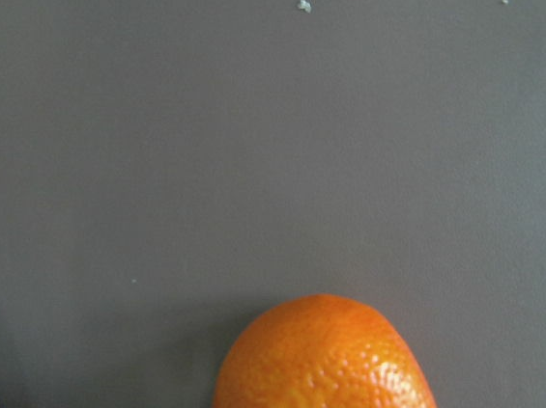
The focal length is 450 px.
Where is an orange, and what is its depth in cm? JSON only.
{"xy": [322, 350], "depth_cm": 12.6}
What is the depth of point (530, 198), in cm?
18.1
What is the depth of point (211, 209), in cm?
18.8
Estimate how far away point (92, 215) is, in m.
0.190
